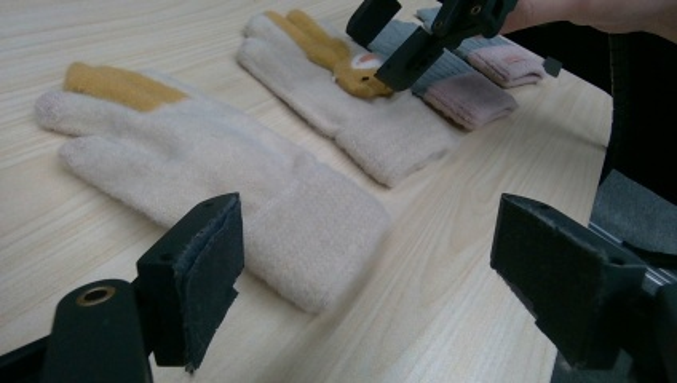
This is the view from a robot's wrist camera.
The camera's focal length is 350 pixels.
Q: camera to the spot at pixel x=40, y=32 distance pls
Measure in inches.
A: 9.2in
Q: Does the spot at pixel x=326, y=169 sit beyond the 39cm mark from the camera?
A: no
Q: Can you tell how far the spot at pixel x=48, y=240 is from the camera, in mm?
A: 149mm
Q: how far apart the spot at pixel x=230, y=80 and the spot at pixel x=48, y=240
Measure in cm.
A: 15.1cm
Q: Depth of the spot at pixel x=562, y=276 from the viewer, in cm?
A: 7.4cm
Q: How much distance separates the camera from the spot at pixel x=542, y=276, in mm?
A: 80mm
